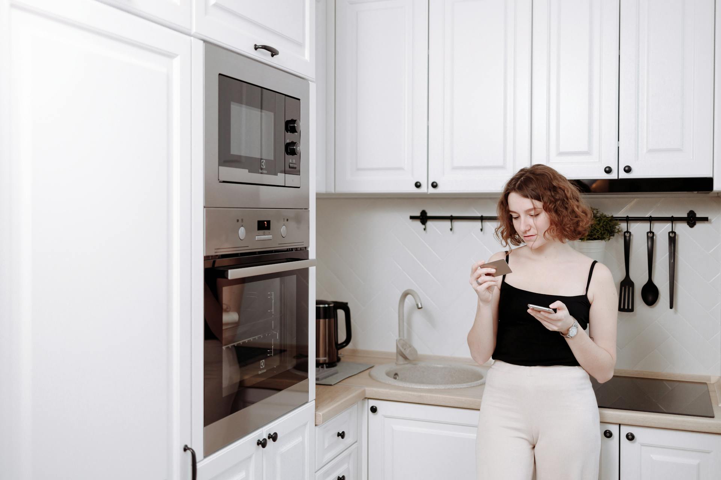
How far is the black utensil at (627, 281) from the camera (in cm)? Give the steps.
Edges: (628, 230), (625, 312)
Physical span ≈ 32.0 cm
Apparent span = √((628 - 625)² + (312 - 230)²) = 82 px
Focal length ≈ 620 px
Depth = focal length · physical span / apparent span = 620 · 32.0 / 82 = 242.0 cm
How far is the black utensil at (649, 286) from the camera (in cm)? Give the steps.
Edges: (650, 230), (649, 306)
Physical span ≈ 29.5 cm
Apparent span = √((650 - 649)² + (306 - 230)²) = 76 px
Depth = focal length · physical span / apparent span = 620 · 29.5 / 76 = 240.7 cm
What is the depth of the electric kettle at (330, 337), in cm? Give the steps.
Edges: (333, 301), (333, 366)
Physical span ≈ 26.7 cm
Apparent span = 366 - 301 = 65 px
Depth = focal length · physical span / apparent span = 620 · 26.7 / 65 = 254.7 cm
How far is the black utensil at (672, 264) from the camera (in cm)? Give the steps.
Edges: (672, 220), (672, 308)
Physical span ≈ 33.8 cm
Apparent span = 308 - 220 = 88 px
Depth = focal length · physical span / apparent span = 620 · 33.8 / 88 = 238.1 cm
